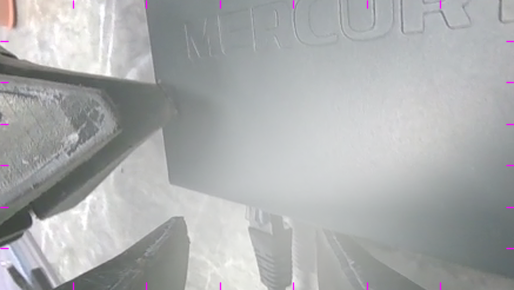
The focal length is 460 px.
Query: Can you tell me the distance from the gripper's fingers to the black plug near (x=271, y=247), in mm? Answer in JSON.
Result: {"value_mm": 9}
